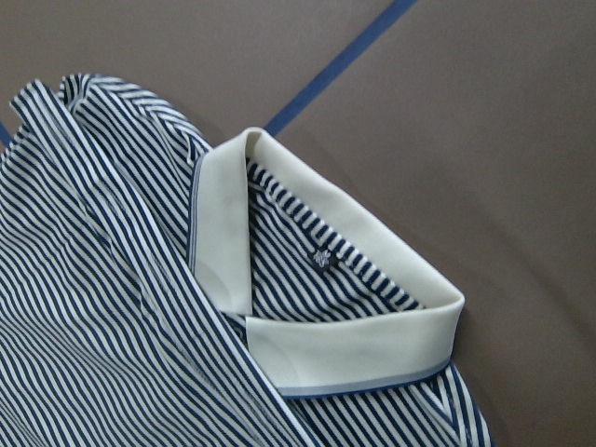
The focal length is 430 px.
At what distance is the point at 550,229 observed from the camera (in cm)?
21.9

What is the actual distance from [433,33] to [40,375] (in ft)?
1.110

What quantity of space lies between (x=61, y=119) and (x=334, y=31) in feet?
0.611

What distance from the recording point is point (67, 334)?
11.40 inches

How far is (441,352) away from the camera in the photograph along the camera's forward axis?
0.736 feet

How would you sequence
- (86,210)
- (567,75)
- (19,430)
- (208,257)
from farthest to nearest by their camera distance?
(19,430) → (86,210) → (208,257) → (567,75)

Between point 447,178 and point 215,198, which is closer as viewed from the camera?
point 447,178

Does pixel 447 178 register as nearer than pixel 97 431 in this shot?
Yes

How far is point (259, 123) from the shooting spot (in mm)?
259

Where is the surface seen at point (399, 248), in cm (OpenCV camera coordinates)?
(5.4, 1.4, 22.9)

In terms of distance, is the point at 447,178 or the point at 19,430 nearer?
the point at 447,178

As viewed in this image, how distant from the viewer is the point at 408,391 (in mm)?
233

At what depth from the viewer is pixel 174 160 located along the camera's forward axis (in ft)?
0.882

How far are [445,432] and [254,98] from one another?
21.6 cm

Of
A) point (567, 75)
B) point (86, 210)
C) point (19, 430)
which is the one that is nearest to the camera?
point (567, 75)

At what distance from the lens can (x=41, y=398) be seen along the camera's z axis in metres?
0.303

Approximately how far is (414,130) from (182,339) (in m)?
0.182

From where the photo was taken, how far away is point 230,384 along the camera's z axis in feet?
0.835

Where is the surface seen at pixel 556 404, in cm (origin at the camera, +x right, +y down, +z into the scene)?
(13.1, 9.3, 21.8)

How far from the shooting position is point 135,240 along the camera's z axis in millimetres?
267

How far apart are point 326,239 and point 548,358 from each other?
0.423 feet

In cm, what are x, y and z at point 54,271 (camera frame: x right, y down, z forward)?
(-16.6, 3.4, 29.2)

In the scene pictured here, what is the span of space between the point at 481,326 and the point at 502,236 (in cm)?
4.9
